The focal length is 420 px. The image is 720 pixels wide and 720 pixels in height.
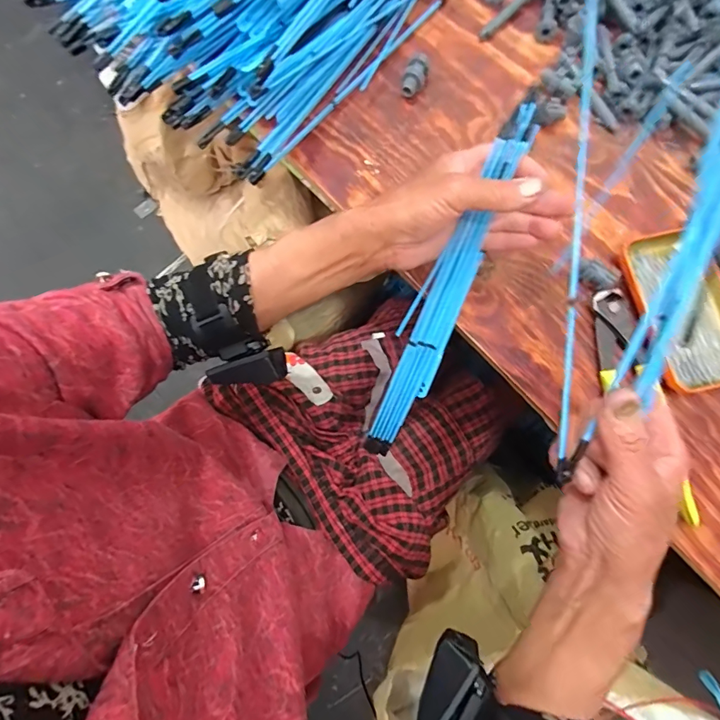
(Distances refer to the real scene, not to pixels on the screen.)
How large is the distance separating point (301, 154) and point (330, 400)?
0.30 metres

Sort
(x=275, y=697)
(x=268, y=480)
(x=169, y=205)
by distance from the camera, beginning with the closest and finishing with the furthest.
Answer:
(x=275, y=697)
(x=268, y=480)
(x=169, y=205)

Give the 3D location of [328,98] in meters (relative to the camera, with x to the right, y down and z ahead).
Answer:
(-0.033, -0.274, 0.444)

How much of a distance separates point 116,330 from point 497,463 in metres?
0.96

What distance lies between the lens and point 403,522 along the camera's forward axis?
512mm

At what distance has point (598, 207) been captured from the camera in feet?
1.36

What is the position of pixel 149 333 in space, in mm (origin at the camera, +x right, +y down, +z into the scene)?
(-164, -20, 332)

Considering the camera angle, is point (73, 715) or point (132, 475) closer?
point (73, 715)

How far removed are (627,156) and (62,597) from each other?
0.57 meters

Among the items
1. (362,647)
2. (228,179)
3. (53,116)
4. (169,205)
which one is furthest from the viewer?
(53,116)

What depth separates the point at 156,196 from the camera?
1253 millimetres

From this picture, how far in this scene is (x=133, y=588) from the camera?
21.4cm

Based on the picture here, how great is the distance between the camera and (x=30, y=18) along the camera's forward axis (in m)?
1.53

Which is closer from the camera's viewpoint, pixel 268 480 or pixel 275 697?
pixel 275 697

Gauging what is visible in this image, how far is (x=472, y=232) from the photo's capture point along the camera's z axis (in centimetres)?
34.4

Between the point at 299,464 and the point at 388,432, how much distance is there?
0.501 feet

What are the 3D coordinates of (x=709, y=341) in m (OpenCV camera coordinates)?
(0.316, -0.017, 0.383)

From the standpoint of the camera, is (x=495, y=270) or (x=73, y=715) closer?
(x=73, y=715)

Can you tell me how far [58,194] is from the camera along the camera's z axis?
1.50m

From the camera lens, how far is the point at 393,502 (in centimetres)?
52.9

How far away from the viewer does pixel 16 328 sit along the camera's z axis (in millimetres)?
246

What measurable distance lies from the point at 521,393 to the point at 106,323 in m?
0.34

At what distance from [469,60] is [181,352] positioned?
0.43m
